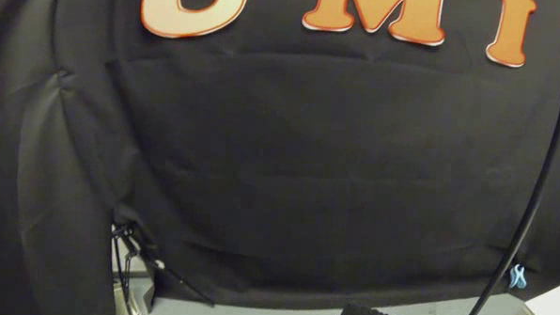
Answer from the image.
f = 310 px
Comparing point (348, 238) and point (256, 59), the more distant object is point (348, 238).
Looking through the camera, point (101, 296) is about 80 centimetres away.
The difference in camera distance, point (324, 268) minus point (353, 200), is 16 centimetres.
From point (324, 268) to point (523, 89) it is 97 centimetres.
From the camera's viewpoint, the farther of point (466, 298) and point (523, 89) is point (466, 298).
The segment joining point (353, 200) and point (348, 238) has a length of 17 centimetres.
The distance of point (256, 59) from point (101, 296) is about 96 centimetres.
